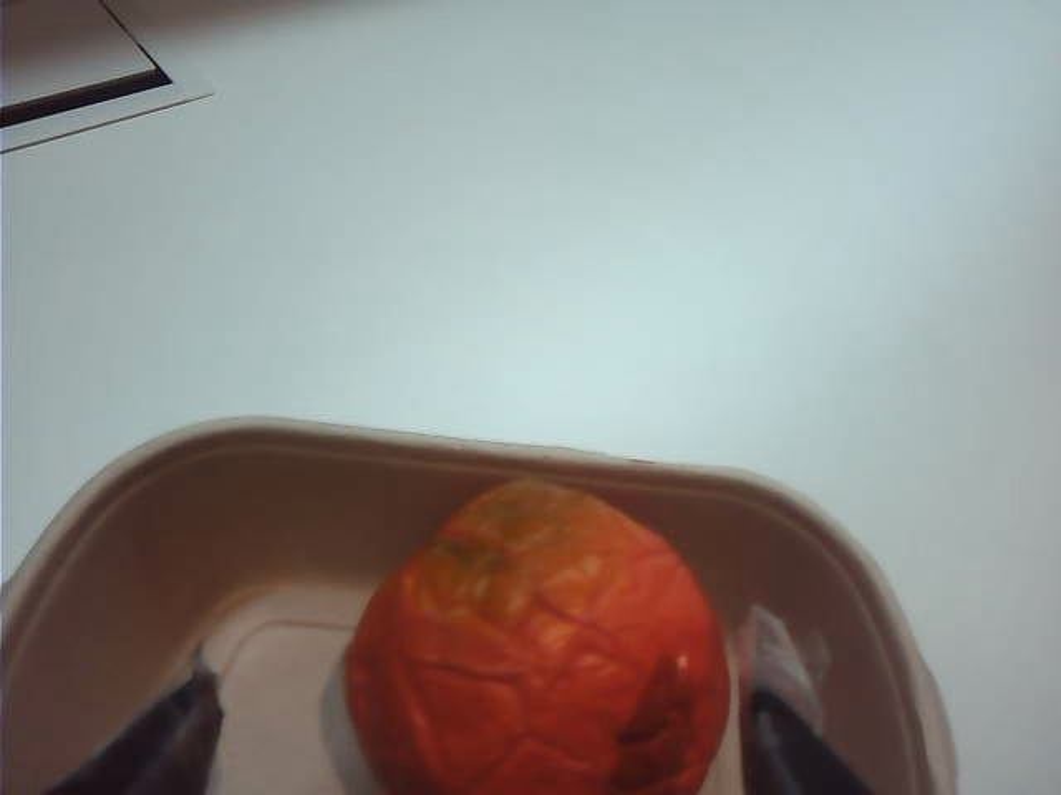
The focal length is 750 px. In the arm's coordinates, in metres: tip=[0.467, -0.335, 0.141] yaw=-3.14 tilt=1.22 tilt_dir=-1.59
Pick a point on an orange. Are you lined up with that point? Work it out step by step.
Orange: at (542, 650)
Going straight down, the gripper lands at: (468, 772)
Gap right in the image ≈ 0.011 m
Gap up in the image ≈ 0.017 m
Image right, in the arm's axes = (cos(yaw), sin(yaw)) = (cos(-3.14), sin(-3.14)) = (-1.000, -0.002)
Image up, in the arm's axes = (-sin(yaw), cos(yaw)) = (0.002, -1.000)
Move = gap right × image right + gap up × image up = 0.011 × (-1.000, -0.002) + 0.017 × (0.002, -1.000) = (-0.011, -0.017) m
Goal = tip + move = (0.467, -0.335) + (-0.011, -0.017) = (0.456, -0.352) m
Length of the move = √((-0.011)² + (-0.017)²) = 0.02025 m
Lined up (within 0.02 m)? 0.02025 ≥ 0.02, so no
